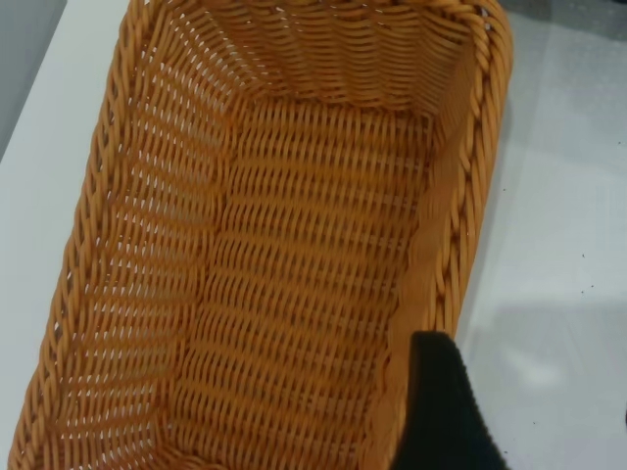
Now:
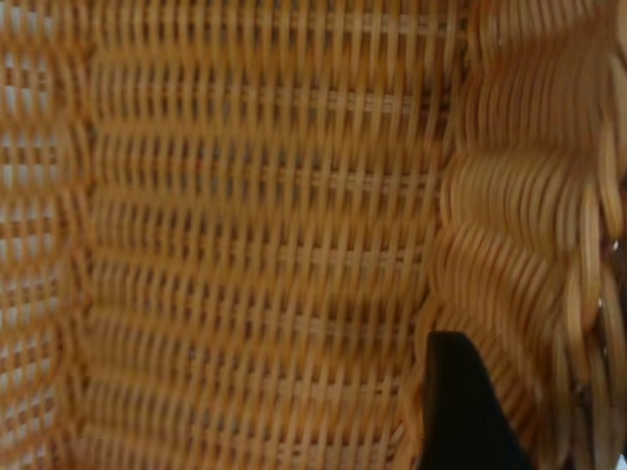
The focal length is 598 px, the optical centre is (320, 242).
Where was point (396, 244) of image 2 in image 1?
[383, 274]
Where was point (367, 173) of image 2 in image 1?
[371, 234]
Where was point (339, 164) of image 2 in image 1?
[356, 228]
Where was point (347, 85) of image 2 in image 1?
[365, 187]
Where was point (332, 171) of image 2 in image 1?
[352, 232]
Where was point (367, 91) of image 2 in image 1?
[376, 191]
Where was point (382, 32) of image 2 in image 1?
[386, 163]
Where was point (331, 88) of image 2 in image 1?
[357, 188]
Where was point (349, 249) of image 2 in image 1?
[356, 276]
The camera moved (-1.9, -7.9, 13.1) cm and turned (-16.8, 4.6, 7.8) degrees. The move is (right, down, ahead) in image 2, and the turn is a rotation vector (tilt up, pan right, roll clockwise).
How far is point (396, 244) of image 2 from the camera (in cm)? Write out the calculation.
In image 1: (383, 274)
Lens distortion: small
With the camera's turn undone = (383, 274) rotated by (16.8, -4.6, -7.8) degrees = (327, 91)
Parallax in y = 91 - 244 = -153 px
Pixels from centre = 91 - 242 = -151 px
Depth = (focal length * move down - pixels from centre * move ahead) / parallax = (598 * (-7.9) - (-151) * 13.1) / (-153) = (-4724.2 - (-1978.1)) / (-153) = -2746.1 / (-153) = 17.9 cm
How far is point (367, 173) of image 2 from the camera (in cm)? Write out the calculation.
In image 1: (371, 234)
Lens distortion: small
With the camera's turn undone = (371, 234) rotated by (16.8, -4.6, -7.8) degrees = (310, 50)
Parallax in y = 50 - 173 = -123 px
Pixels from centre = 50 - 242 = -192 px
Depth = (focal length * move down - pixels from centre * move ahead) / parallax = (598 * (-7.9) - (-192) * 13.1) / (-123) = (-4724.2 - (-2515.2)) / (-123) = -2209 / (-123) = 18.0 cm
